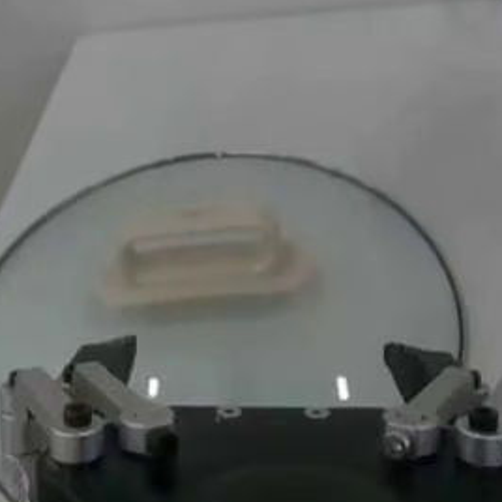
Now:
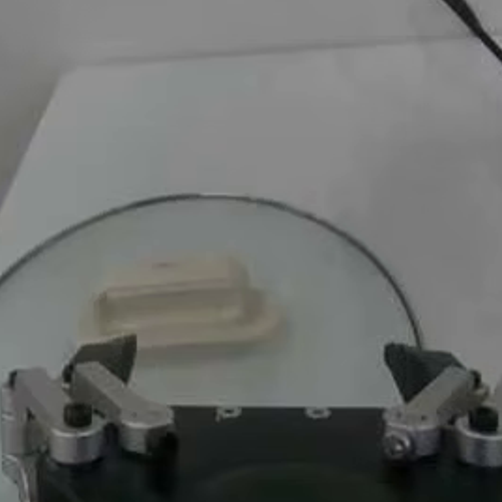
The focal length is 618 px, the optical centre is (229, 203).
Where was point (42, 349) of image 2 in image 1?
[64, 311]
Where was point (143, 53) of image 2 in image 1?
[159, 17]
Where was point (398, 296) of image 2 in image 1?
[433, 251]
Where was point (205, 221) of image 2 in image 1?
[229, 179]
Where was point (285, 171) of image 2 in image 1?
[310, 129]
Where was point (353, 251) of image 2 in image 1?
[384, 207]
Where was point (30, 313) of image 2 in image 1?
[52, 271]
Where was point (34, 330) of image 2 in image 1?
[57, 287]
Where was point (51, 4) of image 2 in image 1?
out of view
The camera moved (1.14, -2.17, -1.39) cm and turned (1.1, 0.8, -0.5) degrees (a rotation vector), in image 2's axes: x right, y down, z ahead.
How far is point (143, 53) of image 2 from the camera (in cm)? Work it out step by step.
In image 1: (159, 17)
Lens distortion: small
Without the rotation = (159, 17) rotated by (-1.1, -0.8, 0.5) degrees = (152, 29)
Shift in y = 29 - 53 = -24 px
Pixels from centre = 29 - 203 = -174 px
Depth = (focal length · move down - pixels from centre · move ahead) / shift = (618 · (-2.17) - (-174) · (-1.39)) / (-24) = (-1341.06 - 241.86) / (-24) = -1582.92 / (-24) = 66.0 cm
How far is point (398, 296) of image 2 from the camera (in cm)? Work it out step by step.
In image 1: (433, 251)
Lens distortion: small
Without the rotation = (433, 251) rotated by (-1.1, -0.8, 0.5) degrees = (423, 264)
Shift in y = 264 - 296 = -32 px
Pixels from centre = 264 - 203 = 61 px
Depth = (focal length · move down - pixels from centre · move ahead) / shift = (618 · (-2.17) - 61 · (-1.39)) / (-32) = (-1341.06 - (-84.79)) / (-32) = -1256.27 / (-32) = 39.3 cm
